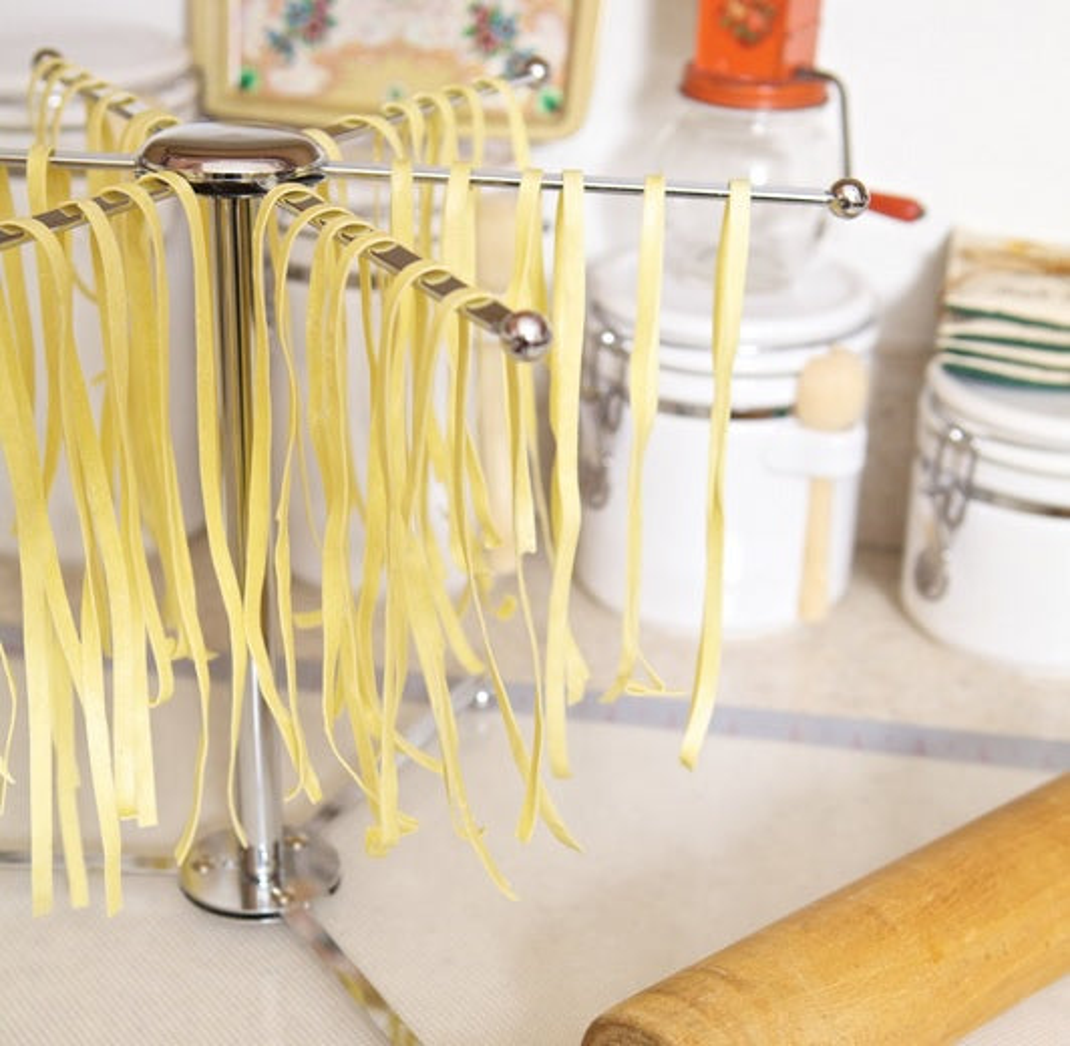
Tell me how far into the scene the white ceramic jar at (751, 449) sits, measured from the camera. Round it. Maybe 124 cm.
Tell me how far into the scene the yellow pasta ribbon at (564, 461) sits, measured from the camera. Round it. Maybe 91 cm.
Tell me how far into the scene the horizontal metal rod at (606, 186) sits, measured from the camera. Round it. Maybe 93 cm.
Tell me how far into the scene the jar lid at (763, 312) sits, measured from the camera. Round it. Maybe 124 cm.
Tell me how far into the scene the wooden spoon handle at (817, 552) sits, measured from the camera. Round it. Maybe 129 cm.
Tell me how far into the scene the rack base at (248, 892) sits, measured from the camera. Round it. Maybe 109 cm.
